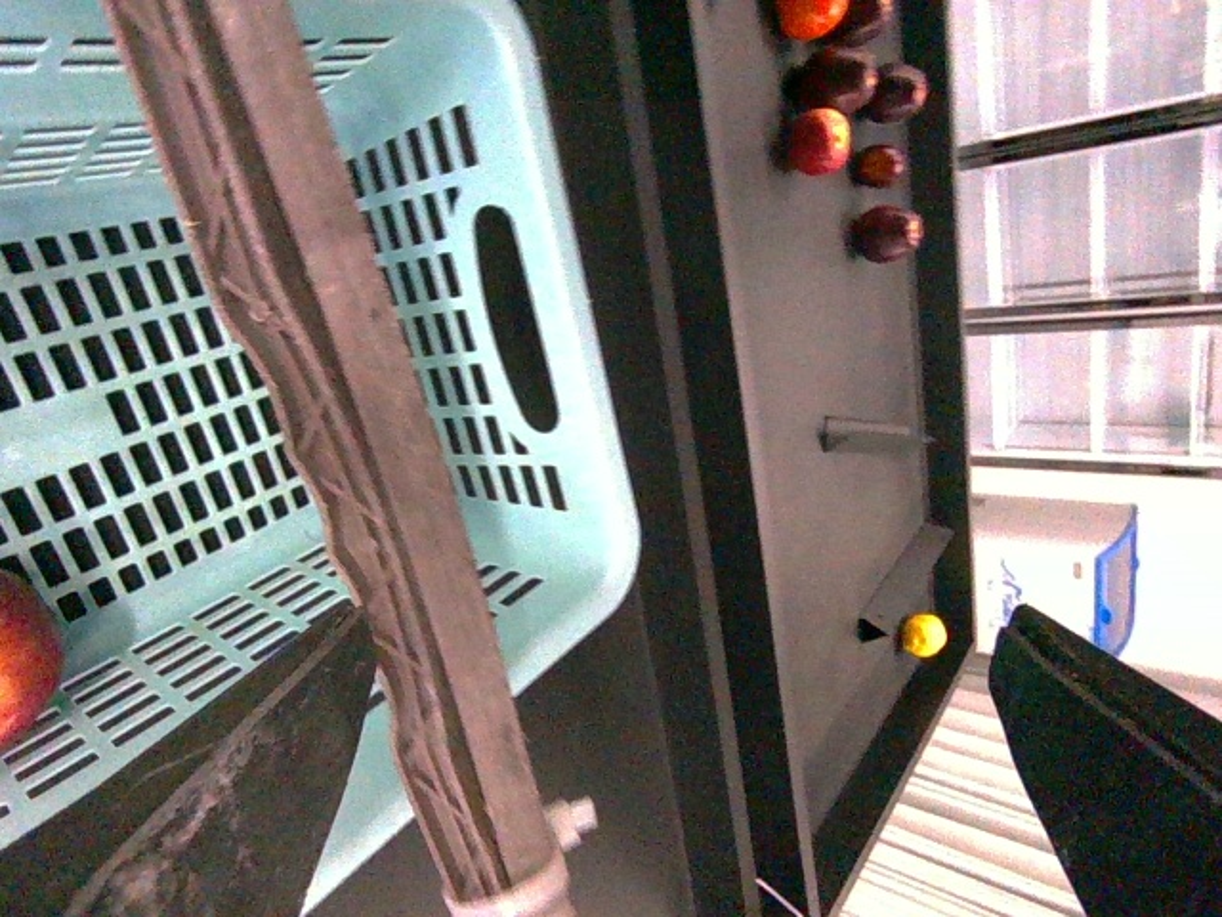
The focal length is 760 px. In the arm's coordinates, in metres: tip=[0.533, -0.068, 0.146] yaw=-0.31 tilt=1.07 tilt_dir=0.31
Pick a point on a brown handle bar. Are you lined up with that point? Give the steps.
Brown handle bar: at (344, 459)
Going straight down, the gripper lands at: (321, 576)
Offset right in the image: about 0.002 m
Offset up in the image: about 0.021 m
Image right, in the arm's axes = (cos(yaw), sin(yaw)) = (cos(-0.31), sin(-0.31)) = (0.952, -0.305)
Image up, in the arm's axes = (-sin(yaw), cos(yaw)) = (0.305, 0.952)
Move = offset right * image right + offset up * image up = 0.002 * (0.952, -0.305) + 0.021 * (0.305, 0.952) = (0.008, 0.019) m
Goal = tip + move = (0.533, -0.068) + (0.008, 0.019) = (0.541, -0.049) m
Distance to move = sqrt(0.008^2 + 0.019^2) = 0.021 m
Lined up (within 0.02 m)? 0.021 >= 0.02, so no
